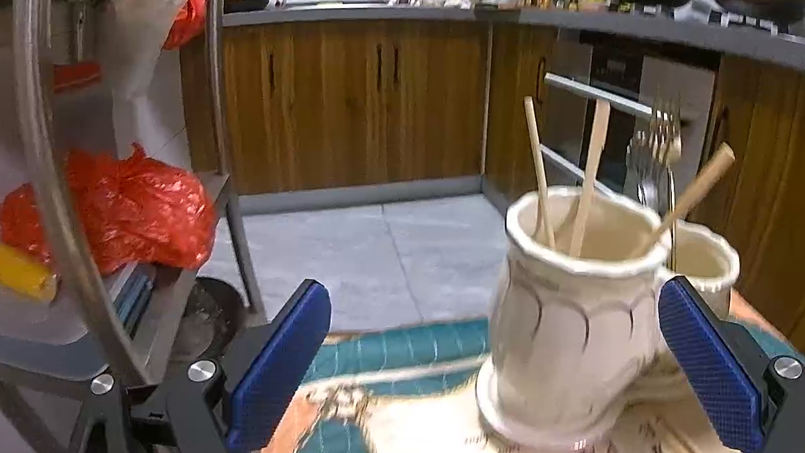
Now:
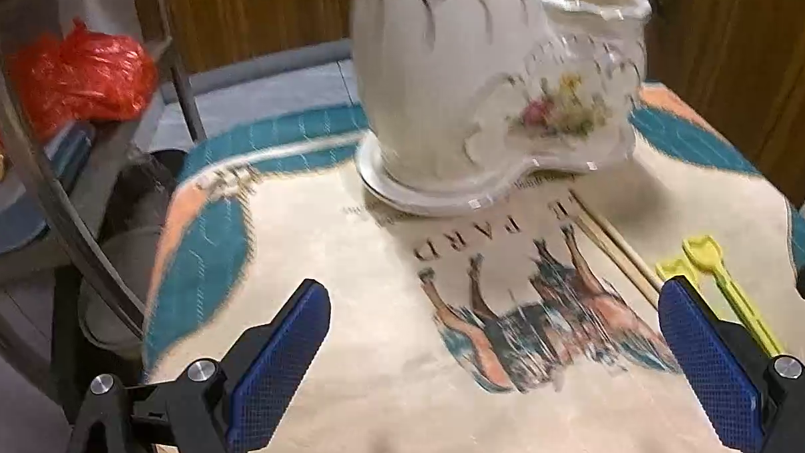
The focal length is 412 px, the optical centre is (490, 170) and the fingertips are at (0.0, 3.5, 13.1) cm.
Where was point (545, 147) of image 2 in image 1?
[642, 383]
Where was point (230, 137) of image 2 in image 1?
[336, 351]
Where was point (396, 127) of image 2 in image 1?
[538, 392]
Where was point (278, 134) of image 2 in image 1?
[387, 354]
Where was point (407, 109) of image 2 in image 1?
[553, 384]
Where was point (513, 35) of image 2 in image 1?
[646, 326]
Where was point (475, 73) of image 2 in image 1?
[615, 363]
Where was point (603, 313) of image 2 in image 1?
out of view
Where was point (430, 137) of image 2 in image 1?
[567, 403]
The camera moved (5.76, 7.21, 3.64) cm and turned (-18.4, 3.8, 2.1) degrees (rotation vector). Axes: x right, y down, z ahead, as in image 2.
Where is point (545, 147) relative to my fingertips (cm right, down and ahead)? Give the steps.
Same point in image 1: (642, 383)
Lens distortion: too large to triangulate
Depth by eye ≈ 24.1 cm
Right of the camera = (x − centre x) × depth / focal length = (545 − 490) × 24.1 / 412 = 3.2 cm
Down from the camera = (y − centre y) × depth / focal length = (147 − 170) × 24.1 / 412 = -1.3 cm
From the fingertips = (right, down, depth) − fingertips = (3.2, -1.3, 24.1) − (0.0, 3.5, 13.1) = (3.2, -4.8, 11.0) cm
Between the fingers? no
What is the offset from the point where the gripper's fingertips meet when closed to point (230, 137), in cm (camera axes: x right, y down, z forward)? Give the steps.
Same point in image 1: (336, 351)
Lens distortion: too large to triangulate
Depth by eye ≈ 25.3 cm
Right of the camera ≈ -18.8 cm
Down from the camera ≈ -2.4 cm
From the fingertips = (right, down, depth) − fingertips = (-18.8, -2.4, 25.3) − (0.0, 3.5, 13.1) = (-18.8, -5.9, 12.2) cm
Between the fingers? no
